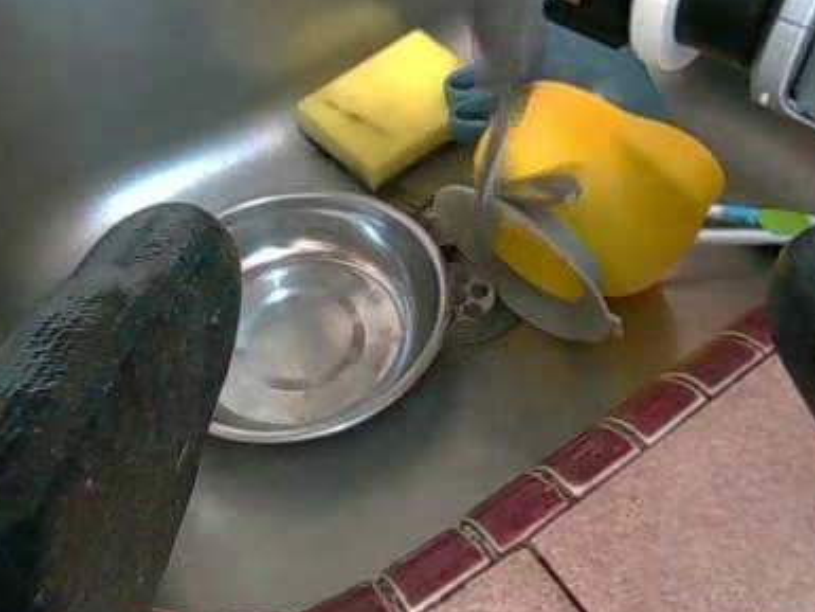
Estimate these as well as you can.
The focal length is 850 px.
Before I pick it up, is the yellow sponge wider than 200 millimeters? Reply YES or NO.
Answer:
NO
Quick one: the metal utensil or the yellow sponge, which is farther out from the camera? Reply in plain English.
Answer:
From the camera's viewpoint, the farther of the yellow sponge and the metal utensil is the yellow sponge.
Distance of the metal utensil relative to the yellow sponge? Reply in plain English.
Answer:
A string stretched from the yellow sponge to the metal utensil would measure 132 millimeters.
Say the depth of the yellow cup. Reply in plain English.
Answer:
From the lens, the yellow cup is about 339 millimeters away.
